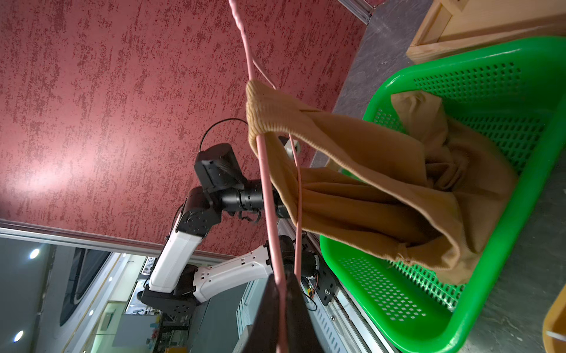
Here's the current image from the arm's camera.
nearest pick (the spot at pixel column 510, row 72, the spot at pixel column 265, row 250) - the spot at pixel column 510, row 72
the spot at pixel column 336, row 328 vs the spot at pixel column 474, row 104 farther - the spot at pixel column 336, row 328
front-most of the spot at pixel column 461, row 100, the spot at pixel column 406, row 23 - the spot at pixel column 461, row 100
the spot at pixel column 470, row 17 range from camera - 0.373m
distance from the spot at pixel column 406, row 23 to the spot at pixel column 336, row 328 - 0.730m
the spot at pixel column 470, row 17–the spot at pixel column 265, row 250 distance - 0.616m
